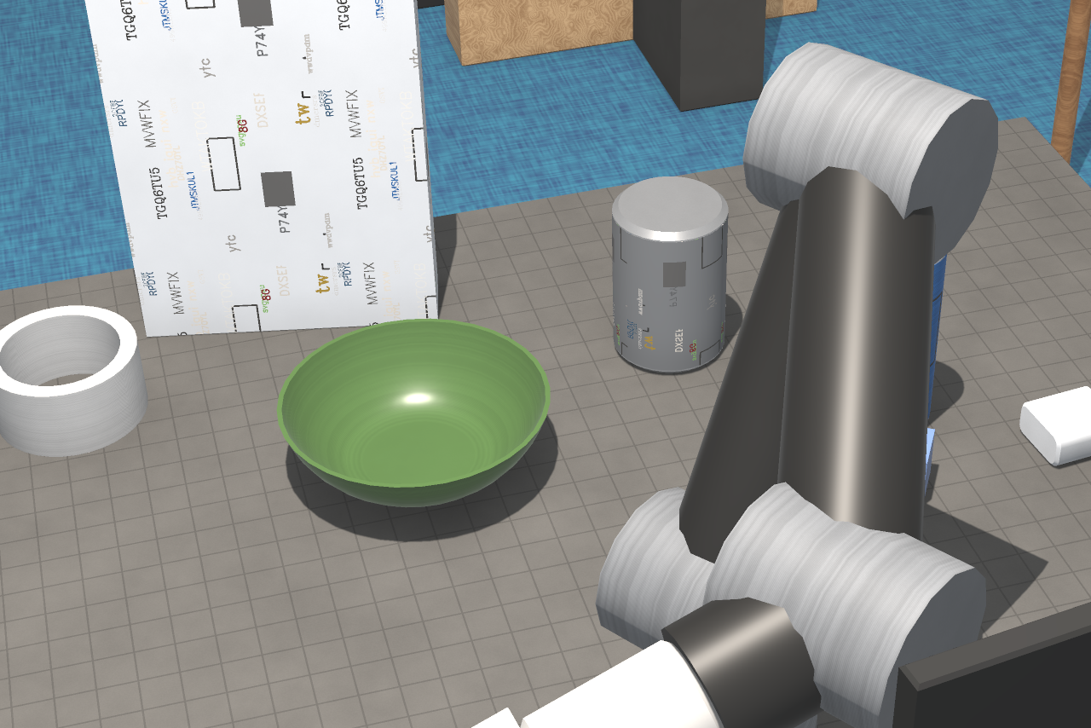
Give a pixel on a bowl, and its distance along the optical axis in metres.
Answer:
[414,410], 1.295 metres

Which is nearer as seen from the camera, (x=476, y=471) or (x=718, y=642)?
(x=718, y=642)

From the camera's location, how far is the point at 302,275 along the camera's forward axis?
1.351 meters

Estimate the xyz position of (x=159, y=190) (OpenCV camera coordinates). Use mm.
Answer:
(-249, -112, 1307)

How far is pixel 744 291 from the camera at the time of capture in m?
1.398

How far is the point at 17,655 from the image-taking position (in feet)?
3.728

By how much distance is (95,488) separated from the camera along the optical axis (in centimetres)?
125.0

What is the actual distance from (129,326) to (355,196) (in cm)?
16.7

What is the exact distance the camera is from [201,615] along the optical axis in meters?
1.158

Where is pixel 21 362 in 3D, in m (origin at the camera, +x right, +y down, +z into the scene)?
(-0.340, -0.001, 1.316)

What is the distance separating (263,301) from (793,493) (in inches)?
23.53

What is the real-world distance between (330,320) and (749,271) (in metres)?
0.294

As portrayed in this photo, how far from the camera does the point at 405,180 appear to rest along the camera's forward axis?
1310 mm

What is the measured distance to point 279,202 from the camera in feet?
4.317

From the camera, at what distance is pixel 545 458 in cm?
126.1

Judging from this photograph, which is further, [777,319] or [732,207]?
[732,207]

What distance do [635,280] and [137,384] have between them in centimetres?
32.4

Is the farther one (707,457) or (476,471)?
(476,471)
